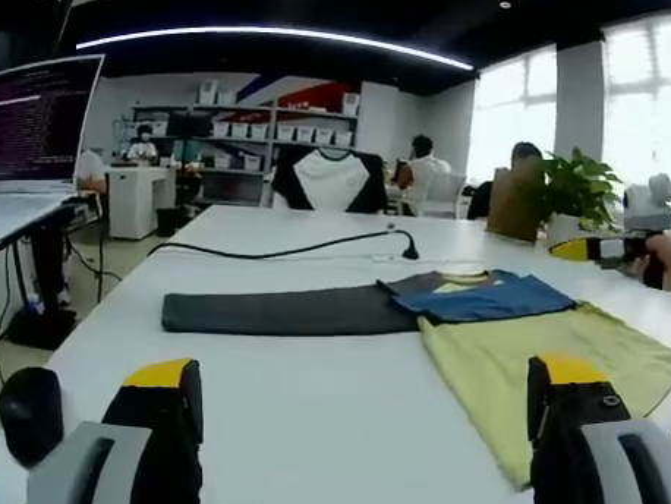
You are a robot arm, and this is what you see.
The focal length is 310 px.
### From where this photo was taken, how far away is the spot at pixel (560, 95)?
2.23 metres

### How far is the spot at pixel (147, 147) to the spot at pixel (235, 28)?
2.14 metres

### Tell me the distance from the camera to the spot at pixel (147, 147).
3.81 metres

### Quick one: depth of the spot at pixel (443, 50)?
3.38 metres

### Figure out the depth difference between the spot at pixel (235, 28) and the closer spot at pixel (343, 262)
2.36 metres

### From the camera, how far is the spot at pixel (238, 134)?
4.79 metres

### How far does the camera sit from the spot at pixel (466, 87)?
4.04 metres

### how far is it the spot at pixel (343, 262) to the spot at pixel (443, 50)
4.18 metres

